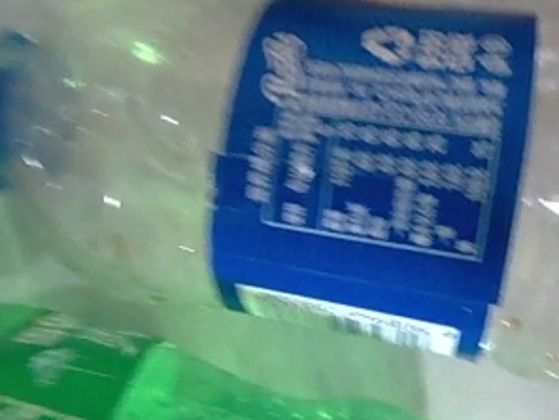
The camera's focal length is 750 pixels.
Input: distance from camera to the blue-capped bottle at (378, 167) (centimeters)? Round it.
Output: 10
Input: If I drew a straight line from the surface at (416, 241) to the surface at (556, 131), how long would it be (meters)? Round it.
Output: 0.02
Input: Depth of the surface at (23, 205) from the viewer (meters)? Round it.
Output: 0.13
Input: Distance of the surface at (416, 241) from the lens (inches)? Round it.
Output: 4
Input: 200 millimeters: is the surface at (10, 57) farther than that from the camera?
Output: no
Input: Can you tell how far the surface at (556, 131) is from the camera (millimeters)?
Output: 100
